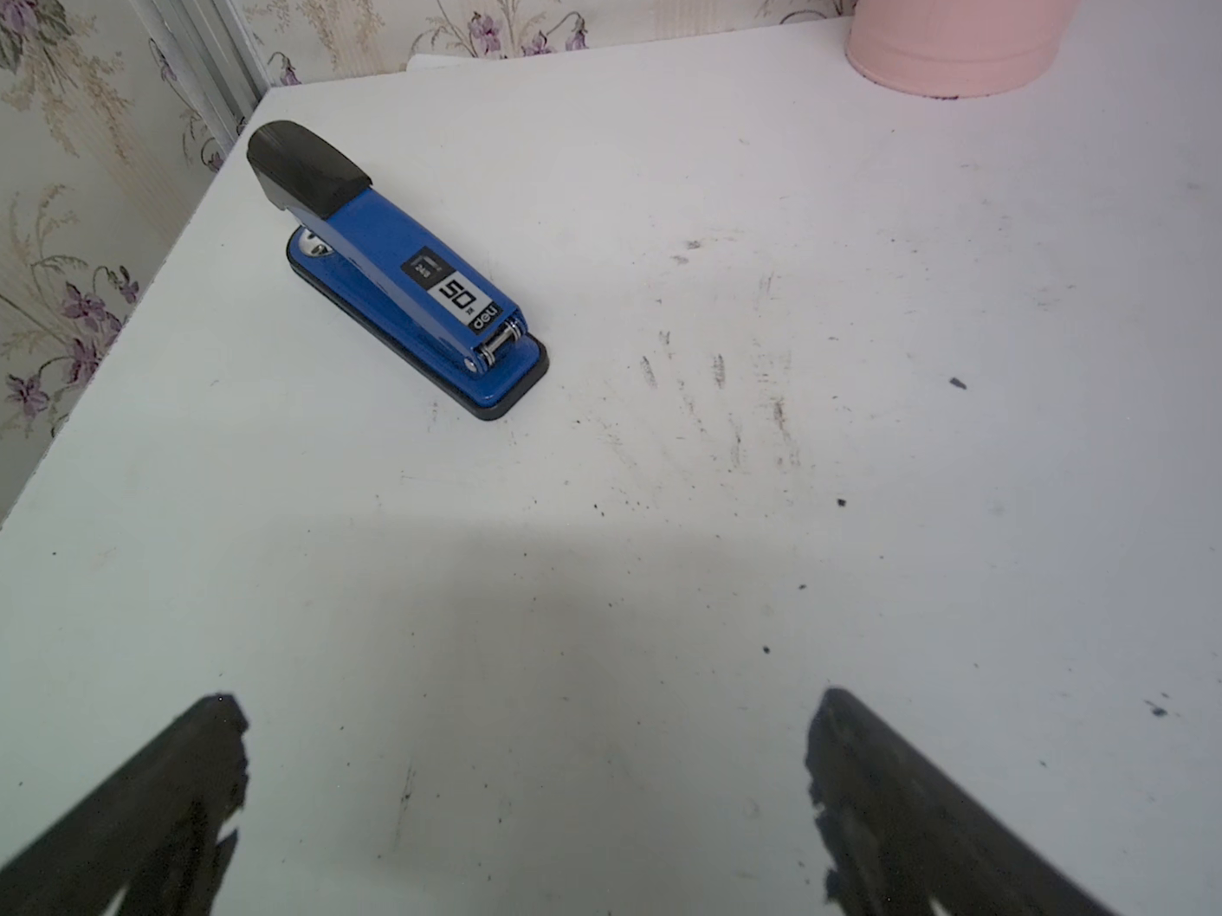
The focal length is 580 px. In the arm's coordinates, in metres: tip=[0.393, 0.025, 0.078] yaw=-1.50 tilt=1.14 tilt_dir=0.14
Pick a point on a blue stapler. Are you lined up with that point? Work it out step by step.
Blue stapler: pixel (398, 273)
Going straight down, the gripper lands at: (573, 776)
Gap right in the picture ≈ -0.049 m
Gap up in the picture ≈ 0.138 m
Picture right, in the arm's axes = (cos(yaw), sin(yaw)) = (cos(-1.50), sin(-1.50)) = (0.071, -0.997)
Picture up, in the arm's axes = (-sin(yaw), cos(yaw)) = (0.997, 0.071)
Move = gap right × picture right + gap up × picture up = -0.049 × (0.071, -0.997) + 0.138 × (0.997, 0.071) = (0.134, 0.059) m
Target = tip + move = (0.393, 0.025) + (0.134, 0.059) = (0.527, 0.084) m
Length of the move = √(0.134² + 0.059²) = 0.146 m
Lined up (within 0.02 m)? 0.146 ≥ 0.02, so no
